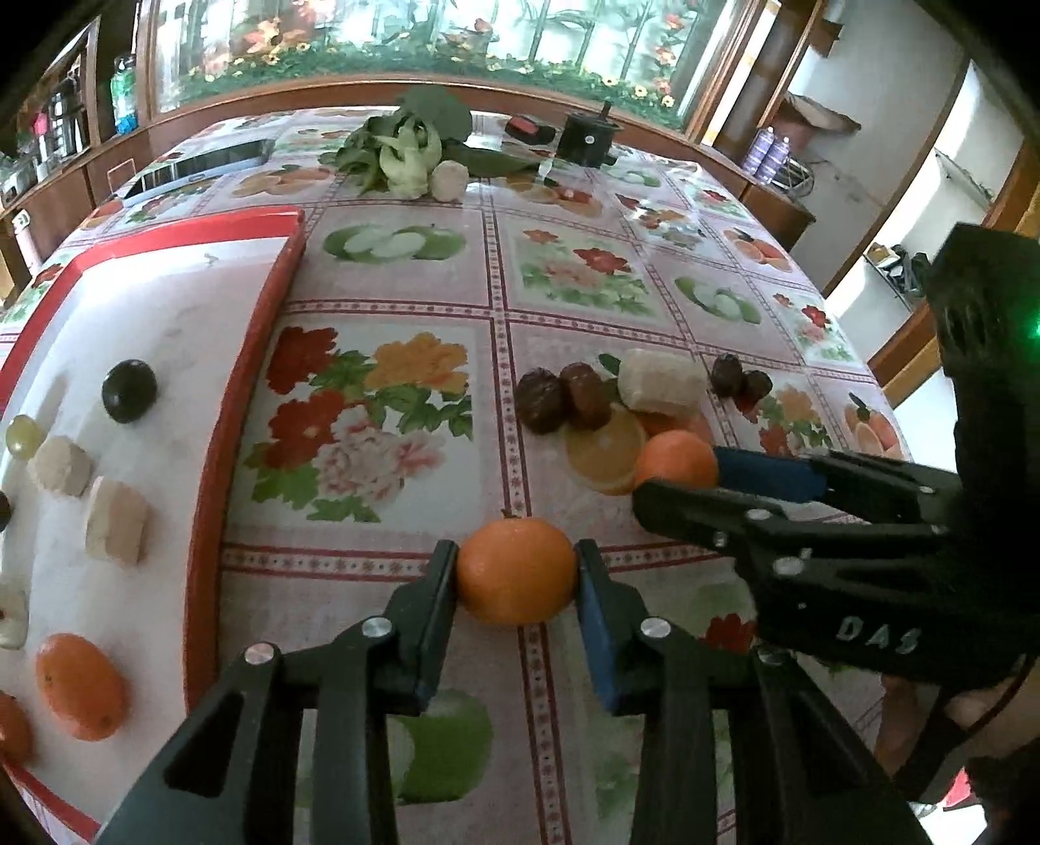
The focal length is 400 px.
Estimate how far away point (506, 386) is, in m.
0.170
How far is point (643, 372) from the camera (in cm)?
16.3
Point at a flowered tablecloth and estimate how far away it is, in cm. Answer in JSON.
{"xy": [403, 273], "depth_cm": 19.3}
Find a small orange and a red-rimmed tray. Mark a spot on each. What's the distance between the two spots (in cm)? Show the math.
Small orange: pixel (517, 571), depth ~ 9.8 cm
Red-rimmed tray: pixel (230, 379), depth ~ 10.5 cm
Gap across the image ~ 10.8 cm
Depth gap = 10.5 - 9.8 = 0.7 cm
Distance = sqrt(gap across the image**2 + depth gap**2) = sqrt(10.8**2 + 0.7**2) = 10.8 cm
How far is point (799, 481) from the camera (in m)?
0.134
